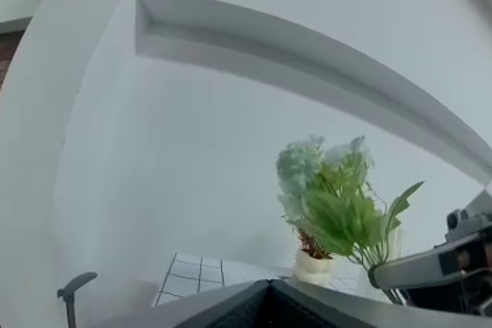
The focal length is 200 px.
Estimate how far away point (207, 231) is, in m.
0.634
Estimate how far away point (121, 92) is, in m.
0.528
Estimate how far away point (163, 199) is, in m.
0.598
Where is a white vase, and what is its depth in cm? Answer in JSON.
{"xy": [311, 270], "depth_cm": 47.0}
